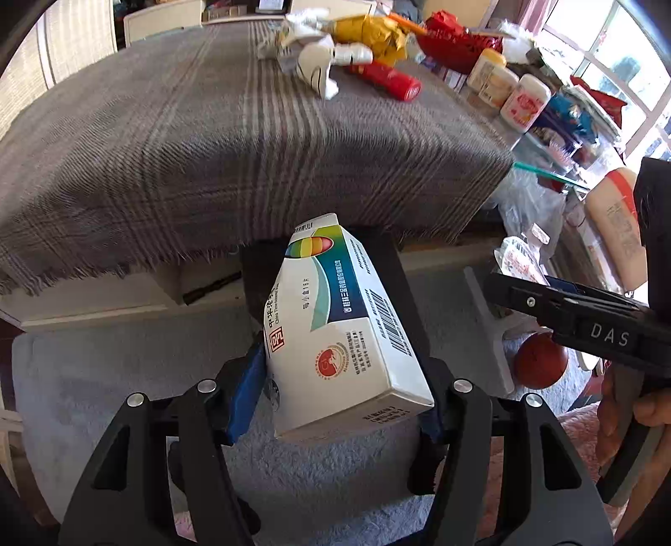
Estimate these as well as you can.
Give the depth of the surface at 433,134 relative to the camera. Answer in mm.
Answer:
201
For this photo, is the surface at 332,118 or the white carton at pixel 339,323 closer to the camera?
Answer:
white carton at pixel 339,323
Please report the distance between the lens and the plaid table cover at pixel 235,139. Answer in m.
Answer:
0.150
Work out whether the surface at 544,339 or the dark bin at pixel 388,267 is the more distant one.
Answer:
surface at 544,339
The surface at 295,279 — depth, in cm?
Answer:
11.8
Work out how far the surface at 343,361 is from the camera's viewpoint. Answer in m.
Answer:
0.078
